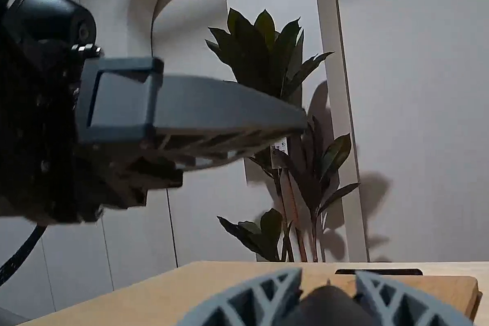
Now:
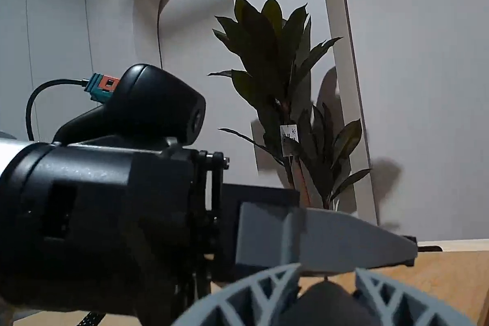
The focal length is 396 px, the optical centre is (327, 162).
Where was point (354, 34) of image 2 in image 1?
[346, 49]
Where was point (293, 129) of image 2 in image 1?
[283, 141]
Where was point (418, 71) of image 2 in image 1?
[409, 87]
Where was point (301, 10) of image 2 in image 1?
[294, 24]
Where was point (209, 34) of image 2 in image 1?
[202, 44]
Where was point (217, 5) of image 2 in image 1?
[210, 16]
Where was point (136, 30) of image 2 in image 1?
[130, 37]
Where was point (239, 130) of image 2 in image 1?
hidden
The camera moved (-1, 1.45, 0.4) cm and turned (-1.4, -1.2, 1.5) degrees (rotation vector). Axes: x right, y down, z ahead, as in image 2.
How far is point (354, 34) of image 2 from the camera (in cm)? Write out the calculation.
In image 1: (346, 49)
Lens distortion: small
Corrected for the turn = (346, 49) rotated by (1.4, 1.2, -1.5) degrees = (351, 38)
Shift in y = 38 − 34 = 4 px, too small to triangulate
Estimated depth ≈ 180.9 cm
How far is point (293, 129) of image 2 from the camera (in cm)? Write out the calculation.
In image 1: (283, 141)
Lens distortion: small
Corrected for the turn = (283, 141) rotated by (1.4, 1.2, -1.5) degrees = (291, 132)
Shift in y = 132 − 129 = 3 px, too small to triangulate
Estimated depth ≈ 160.4 cm
